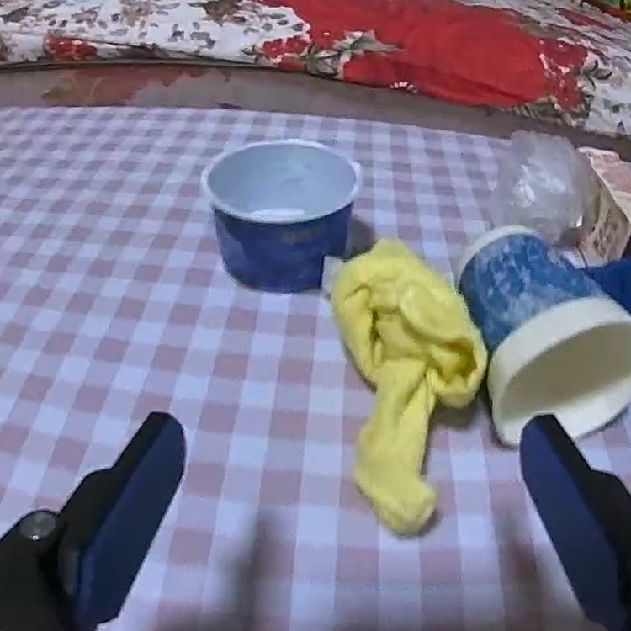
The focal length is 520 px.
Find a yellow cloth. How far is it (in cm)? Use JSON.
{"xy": [411, 339], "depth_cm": 18.7}
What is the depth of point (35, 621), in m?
0.050
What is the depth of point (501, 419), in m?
0.190
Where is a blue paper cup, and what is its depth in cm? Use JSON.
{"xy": [280, 198], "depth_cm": 30.1}
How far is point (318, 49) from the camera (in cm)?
44.2
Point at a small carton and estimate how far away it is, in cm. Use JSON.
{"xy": [622, 209], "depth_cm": 26.5}
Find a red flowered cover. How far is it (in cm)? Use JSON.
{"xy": [523, 50], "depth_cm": 45.7}
